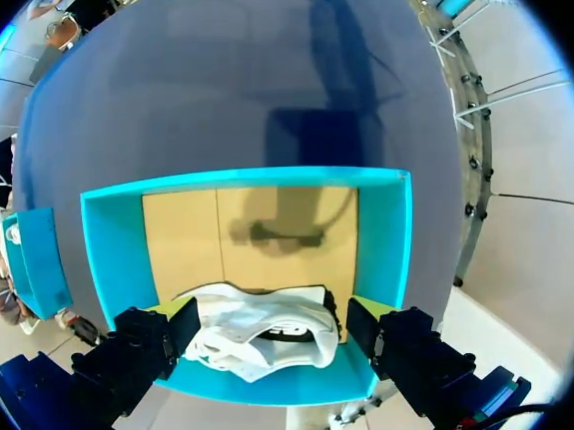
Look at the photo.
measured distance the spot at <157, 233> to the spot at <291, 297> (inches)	9.7
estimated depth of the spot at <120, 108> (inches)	11.4
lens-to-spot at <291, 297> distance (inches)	11.6
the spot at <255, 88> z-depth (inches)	11.4
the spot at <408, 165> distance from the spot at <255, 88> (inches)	10.9
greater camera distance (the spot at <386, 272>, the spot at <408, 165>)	spot at <408, 165>
